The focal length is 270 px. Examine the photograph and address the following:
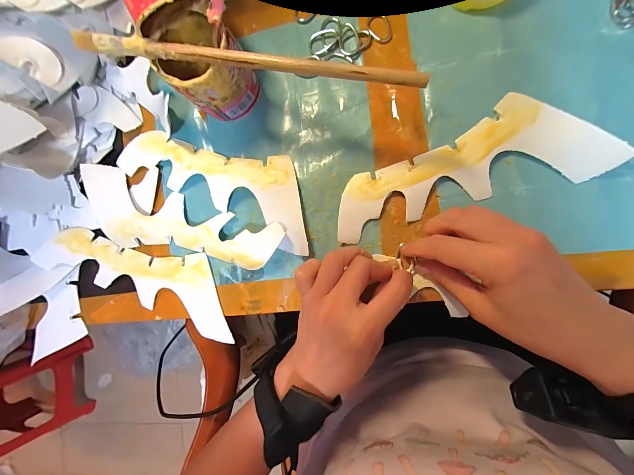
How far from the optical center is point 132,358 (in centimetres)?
95.2

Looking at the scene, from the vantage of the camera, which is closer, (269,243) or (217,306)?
(269,243)

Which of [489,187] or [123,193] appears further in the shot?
[123,193]

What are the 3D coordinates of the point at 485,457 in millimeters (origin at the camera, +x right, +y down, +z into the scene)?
(111, 145, 179)

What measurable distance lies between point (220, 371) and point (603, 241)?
430 mm

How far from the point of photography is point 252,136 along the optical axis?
272mm

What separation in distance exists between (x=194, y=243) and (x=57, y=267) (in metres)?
0.16

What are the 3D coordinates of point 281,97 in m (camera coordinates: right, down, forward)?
(-0.034, -0.136, 0.265)

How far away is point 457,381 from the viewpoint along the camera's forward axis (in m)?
0.27

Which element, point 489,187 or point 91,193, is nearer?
point 489,187

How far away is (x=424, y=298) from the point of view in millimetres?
246

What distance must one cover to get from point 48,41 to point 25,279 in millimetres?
234

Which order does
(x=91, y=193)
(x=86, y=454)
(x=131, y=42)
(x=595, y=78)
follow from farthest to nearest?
(x=86, y=454)
(x=91, y=193)
(x=595, y=78)
(x=131, y=42)

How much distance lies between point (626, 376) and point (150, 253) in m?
0.39

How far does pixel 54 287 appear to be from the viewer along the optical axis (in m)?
0.30

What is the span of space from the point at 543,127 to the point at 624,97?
6.7 centimetres

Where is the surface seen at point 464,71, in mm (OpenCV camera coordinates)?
(127, -143, 233)

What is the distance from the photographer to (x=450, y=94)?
0.24 m

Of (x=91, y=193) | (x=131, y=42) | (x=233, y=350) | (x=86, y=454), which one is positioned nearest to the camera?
(x=131, y=42)

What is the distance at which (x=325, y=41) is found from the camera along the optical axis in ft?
0.83

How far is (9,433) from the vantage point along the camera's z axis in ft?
3.45

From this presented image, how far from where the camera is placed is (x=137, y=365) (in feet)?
3.14

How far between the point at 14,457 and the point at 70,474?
11.94 inches
